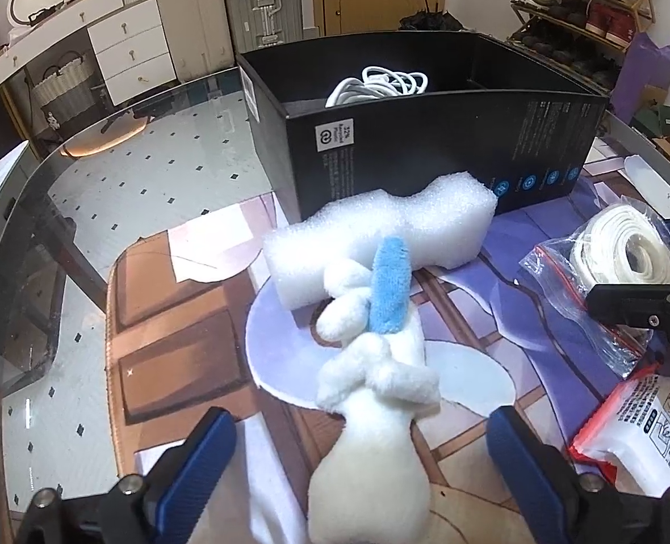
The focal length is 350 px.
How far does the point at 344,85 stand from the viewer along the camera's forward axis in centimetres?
12.8

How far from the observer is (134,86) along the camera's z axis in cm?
132.2

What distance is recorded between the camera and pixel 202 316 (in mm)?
145

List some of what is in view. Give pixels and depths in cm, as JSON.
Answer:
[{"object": "black box", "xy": [451, 130], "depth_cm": 12.2}, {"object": "white foam block", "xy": [381, 233], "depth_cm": 12.1}, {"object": "red-trimmed packet", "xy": [643, 438], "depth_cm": 7.4}, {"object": "white plush toy", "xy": [371, 466], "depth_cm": 8.6}]

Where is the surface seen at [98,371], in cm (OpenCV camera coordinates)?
(-51.3, 19.2, 60.0)

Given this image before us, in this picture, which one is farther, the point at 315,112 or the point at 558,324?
the point at 558,324

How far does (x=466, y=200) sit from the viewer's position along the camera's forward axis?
0.129m

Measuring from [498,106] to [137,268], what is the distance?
188 mm

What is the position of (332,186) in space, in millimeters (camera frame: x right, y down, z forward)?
(-1, -31, 122)

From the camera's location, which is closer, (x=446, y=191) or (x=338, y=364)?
(x=338, y=364)

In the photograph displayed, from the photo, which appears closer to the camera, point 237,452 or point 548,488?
point 548,488

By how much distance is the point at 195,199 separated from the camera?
0.217m

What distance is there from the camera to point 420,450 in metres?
0.105

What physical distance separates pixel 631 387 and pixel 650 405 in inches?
0.54

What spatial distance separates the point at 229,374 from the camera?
128 mm

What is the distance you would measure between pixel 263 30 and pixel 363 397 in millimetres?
1769

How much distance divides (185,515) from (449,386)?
3.90 inches

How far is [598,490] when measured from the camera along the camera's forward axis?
0.168 feet
